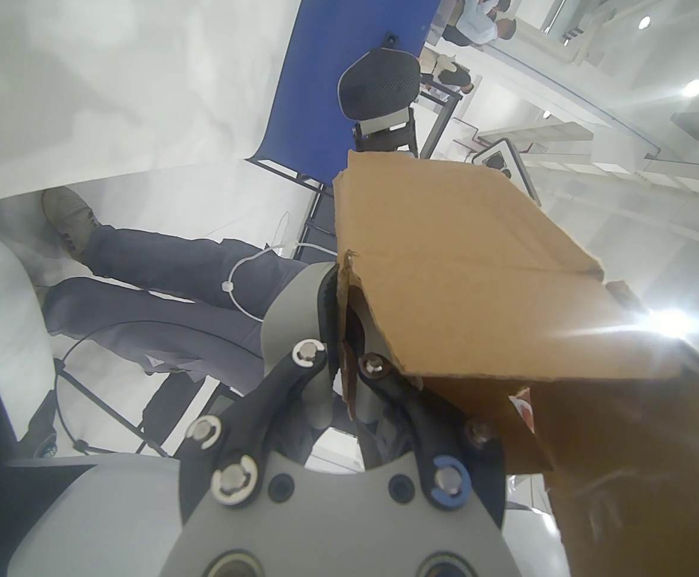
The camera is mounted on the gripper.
the surface at 593,164 camera range ... 496.3 centimeters
depth of the surface at 410,462 ... 6.4 centimeters
sensor-to-surface at 142,293 distance ... 74.3 centimeters
